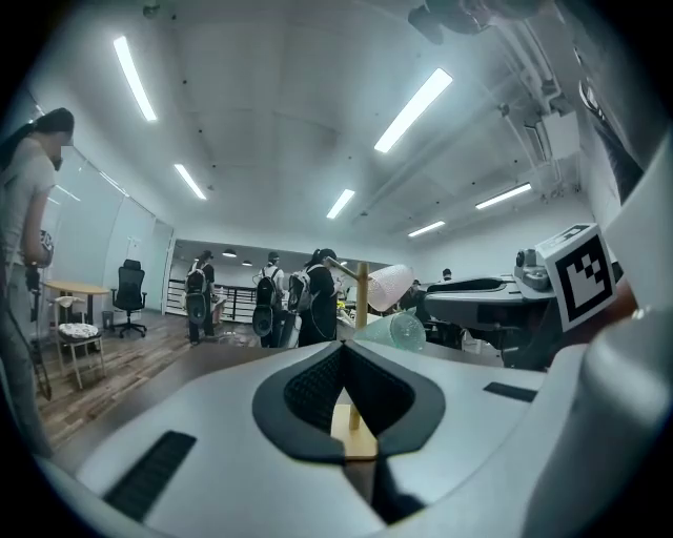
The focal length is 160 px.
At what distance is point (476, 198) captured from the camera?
3.22 metres

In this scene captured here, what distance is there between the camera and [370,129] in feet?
7.22

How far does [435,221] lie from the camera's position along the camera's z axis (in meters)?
4.64

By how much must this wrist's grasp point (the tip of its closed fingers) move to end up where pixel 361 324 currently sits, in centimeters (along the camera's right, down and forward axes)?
(3.0, 5.3, 16.1)

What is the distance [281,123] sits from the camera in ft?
6.96

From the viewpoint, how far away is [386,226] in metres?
5.40

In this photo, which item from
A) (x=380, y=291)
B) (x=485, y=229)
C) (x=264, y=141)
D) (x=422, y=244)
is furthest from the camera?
(x=422, y=244)

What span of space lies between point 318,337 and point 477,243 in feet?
17.62

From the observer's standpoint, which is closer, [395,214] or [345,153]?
[345,153]

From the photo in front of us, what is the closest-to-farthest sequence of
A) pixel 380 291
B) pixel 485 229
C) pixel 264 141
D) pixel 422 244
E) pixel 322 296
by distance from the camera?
pixel 380 291 < pixel 322 296 < pixel 264 141 < pixel 485 229 < pixel 422 244

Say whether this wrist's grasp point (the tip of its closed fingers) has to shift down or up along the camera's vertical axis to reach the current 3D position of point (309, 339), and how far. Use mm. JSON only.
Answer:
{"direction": "down", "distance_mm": 689}

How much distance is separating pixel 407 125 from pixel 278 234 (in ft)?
13.62

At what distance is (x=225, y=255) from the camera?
4.91m

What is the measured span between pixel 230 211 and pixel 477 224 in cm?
754.9

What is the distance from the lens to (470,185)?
2915 mm

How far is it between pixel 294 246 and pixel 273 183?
1890mm

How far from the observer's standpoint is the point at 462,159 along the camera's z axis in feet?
7.63

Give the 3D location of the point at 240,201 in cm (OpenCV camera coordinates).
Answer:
(-293.8, -188.1, 406.0)

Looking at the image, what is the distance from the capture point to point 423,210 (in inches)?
167.99

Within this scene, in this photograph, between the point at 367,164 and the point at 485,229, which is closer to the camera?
the point at 367,164

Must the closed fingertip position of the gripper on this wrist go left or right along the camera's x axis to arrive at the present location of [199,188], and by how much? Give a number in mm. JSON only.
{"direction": "left", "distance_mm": 2877}

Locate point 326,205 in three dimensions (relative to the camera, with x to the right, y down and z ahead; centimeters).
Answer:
(-40.2, -179.1, 460.0)

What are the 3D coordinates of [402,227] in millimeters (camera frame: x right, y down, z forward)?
(2211, -1326, 5345)

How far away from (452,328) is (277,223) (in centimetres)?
477.0

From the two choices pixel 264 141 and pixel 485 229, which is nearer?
pixel 264 141

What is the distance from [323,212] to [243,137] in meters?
3.06

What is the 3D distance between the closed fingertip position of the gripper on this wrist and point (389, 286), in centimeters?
19.6
